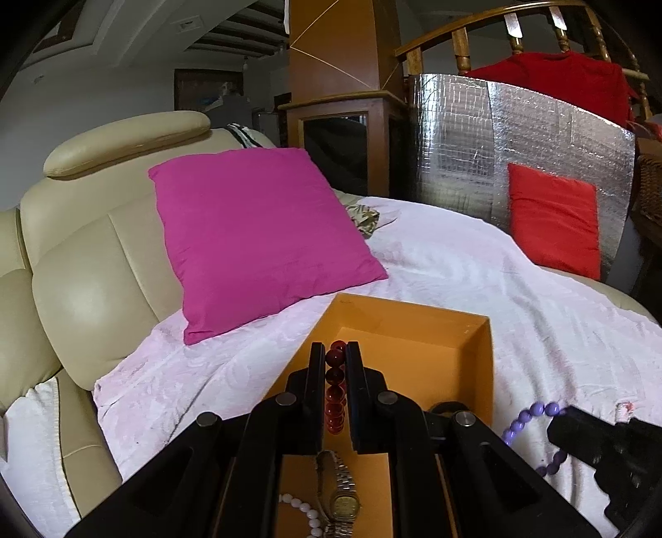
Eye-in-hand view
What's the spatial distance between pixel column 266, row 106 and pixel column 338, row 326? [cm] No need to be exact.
538 cm.
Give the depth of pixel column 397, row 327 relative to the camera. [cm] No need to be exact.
32 cm.
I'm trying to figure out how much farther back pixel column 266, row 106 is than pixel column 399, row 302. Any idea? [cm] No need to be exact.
379 cm.
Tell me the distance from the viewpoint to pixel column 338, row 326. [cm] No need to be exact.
35 cm.
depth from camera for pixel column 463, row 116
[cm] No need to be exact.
71 cm.
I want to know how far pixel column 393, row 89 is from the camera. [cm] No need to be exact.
74 cm.
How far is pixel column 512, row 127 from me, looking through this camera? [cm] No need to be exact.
63 cm.
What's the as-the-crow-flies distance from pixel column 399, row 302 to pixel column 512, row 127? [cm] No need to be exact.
91 cm.
